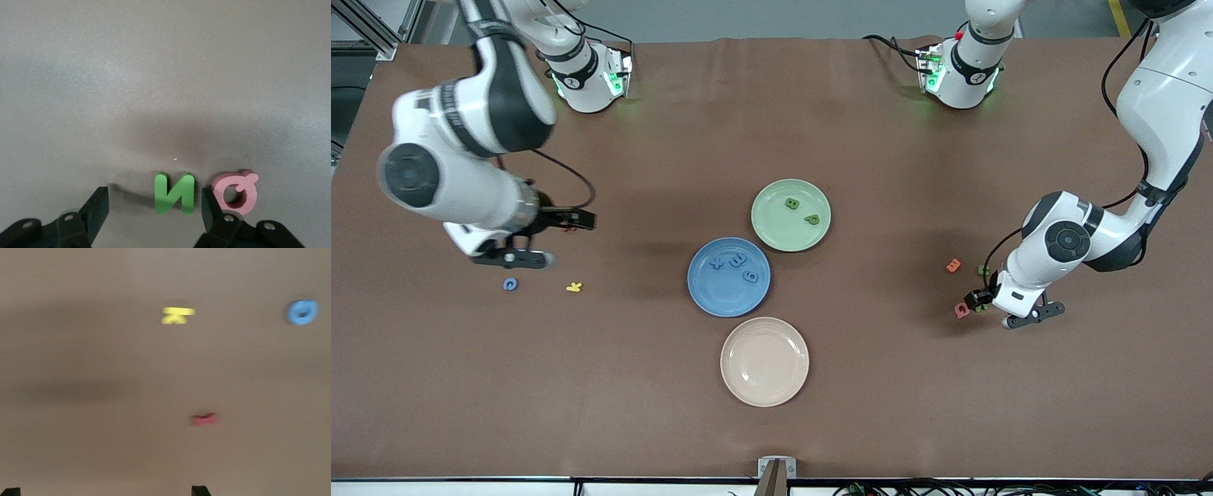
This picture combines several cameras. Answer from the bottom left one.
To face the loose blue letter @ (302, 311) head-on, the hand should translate 9 in to the right and 5 in up.
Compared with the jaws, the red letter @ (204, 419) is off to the right.
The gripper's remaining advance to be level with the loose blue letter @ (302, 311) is 9 in.
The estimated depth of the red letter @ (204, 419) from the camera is 17 in.
